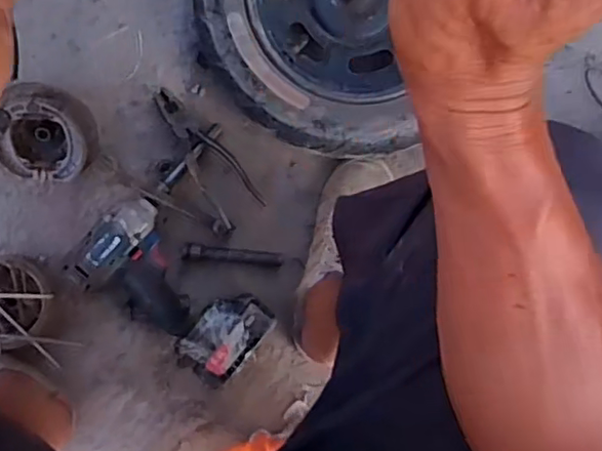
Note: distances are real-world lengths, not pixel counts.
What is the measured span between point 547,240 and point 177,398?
0.623 m

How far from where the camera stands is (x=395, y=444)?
17.04 inches

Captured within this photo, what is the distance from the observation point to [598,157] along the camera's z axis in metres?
0.358

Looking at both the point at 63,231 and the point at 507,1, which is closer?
the point at 507,1

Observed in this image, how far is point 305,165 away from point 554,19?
61.5 cm

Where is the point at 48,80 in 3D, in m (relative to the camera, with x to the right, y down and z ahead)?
(-0.319, -0.184, 0.768)

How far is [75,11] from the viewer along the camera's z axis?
2.510 feet

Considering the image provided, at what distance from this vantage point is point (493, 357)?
29.4 cm

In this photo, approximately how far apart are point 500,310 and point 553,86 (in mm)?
622

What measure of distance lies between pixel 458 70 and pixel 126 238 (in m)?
0.571

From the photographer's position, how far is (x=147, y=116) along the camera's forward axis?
2.536ft

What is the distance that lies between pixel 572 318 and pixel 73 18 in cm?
70.6

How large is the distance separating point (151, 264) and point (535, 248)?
55.0 cm

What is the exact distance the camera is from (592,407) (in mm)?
289

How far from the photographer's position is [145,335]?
2.584 feet

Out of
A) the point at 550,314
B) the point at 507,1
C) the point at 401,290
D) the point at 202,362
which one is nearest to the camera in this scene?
the point at 507,1

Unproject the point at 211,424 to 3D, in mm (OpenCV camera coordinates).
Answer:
(-117, 260, 798)

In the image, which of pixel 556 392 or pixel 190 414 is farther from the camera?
pixel 190 414

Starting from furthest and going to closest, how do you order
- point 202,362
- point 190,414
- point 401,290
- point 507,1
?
point 190,414 > point 202,362 > point 401,290 > point 507,1

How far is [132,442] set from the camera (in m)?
0.785

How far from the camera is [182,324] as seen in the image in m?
0.743

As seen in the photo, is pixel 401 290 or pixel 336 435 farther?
pixel 336 435

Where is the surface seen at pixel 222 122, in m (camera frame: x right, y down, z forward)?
(-0.105, -0.136, 0.809)
